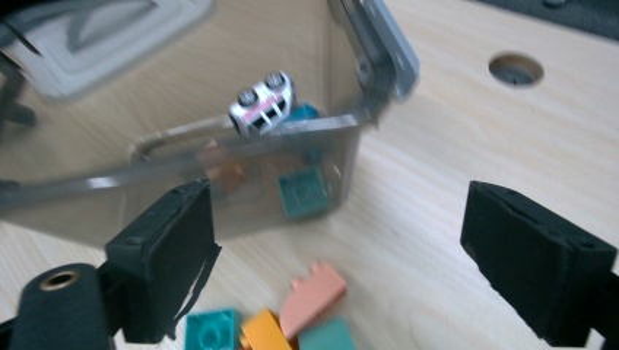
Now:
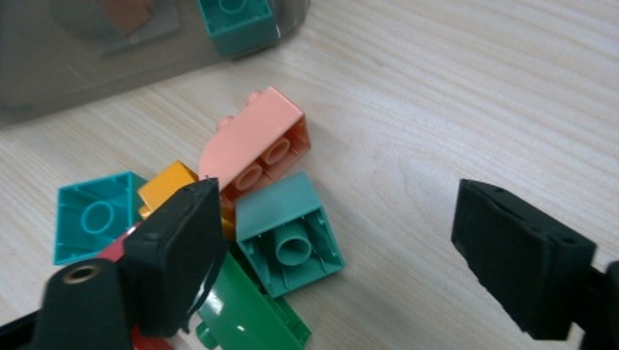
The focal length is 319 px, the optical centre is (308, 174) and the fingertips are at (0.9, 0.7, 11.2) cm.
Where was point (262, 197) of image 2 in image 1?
[315, 335]
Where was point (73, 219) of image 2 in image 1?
[193, 337]
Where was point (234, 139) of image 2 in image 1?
[302, 298]
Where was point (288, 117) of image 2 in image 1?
[336, 286]
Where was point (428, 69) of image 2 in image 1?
[429, 241]
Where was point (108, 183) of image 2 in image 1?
[218, 314]
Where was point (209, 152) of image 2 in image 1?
[287, 306]
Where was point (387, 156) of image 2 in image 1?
[400, 307]
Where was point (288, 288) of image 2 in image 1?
out of view
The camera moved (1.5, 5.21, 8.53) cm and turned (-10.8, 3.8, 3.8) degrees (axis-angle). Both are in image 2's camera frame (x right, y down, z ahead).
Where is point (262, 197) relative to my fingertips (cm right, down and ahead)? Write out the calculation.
Same point in image 1: (315, 335)
Lens distortion: small
Without the rotation = (315, 335) rotated by (10.8, -3.8, -3.8) degrees = (302, 265)
Shift in y = 265 - 197 = 68 px
Pixels from centre = 265 - 174 = 91 px
Depth = (focal length * move down - pixels from centre * move ahead) / shift = (319 * 5.21 - 91 * 8.53) / 68 = (1661.99 - 776.23) / 68 = 885.76 / 68 = 13.0 cm
Right of the camera = (x - centre x) * depth / focal length = (262 - 308) * 13.0 / 319 = -1.9 cm
Down from the camera = (y - centre y) * depth / focal length = (197 - 174) * 13.0 / 319 = 0.9 cm
From the fingertips = (right, down, depth) - fingertips = (-1.9, 0.9, 13.0) - (0.9, 0.7, 11.2) = (-2.8, 0.2, 1.8) cm
Is that point where the fingertips would close? no
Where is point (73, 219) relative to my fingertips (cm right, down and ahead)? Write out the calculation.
Same point in image 1: (193, 337)
Lens distortion: small
Without the rotation = (193, 337) rotated by (10.8, -3.8, -3.8) degrees = (187, 277)
Shift in x = 187 - 73 = 114 px
Pixels from centre = 187 - 308 = -121 px
Depth = (focal length * move right - pixels from centre * move ahead) / shift = (319 * 1.5 - (-121) * 8.53) / 114 = (478.5 - (-1032.13)) / 114 = 1510.63 / 114 = 13.3 cm
Right of the camera ~ -10.0 cm
Down from the camera ~ 1.9 cm
From the fingertips = (right, down, depth) - fingertips = (-10.0, 1.9, 13.3) - (0.9, 0.7, 11.2) = (-10.9, 1.2, 2.1) cm
Is that point where the fingertips would close? no
